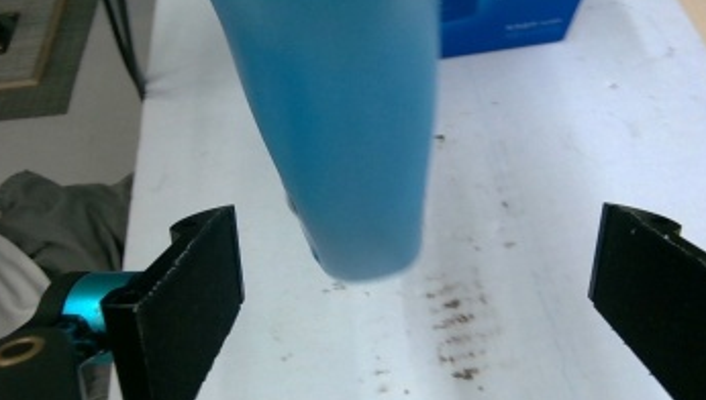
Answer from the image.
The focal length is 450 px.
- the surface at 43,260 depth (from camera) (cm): 37
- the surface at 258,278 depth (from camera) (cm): 33
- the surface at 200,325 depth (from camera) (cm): 8
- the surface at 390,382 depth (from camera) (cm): 29
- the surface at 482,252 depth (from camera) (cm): 32
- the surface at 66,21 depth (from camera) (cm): 167
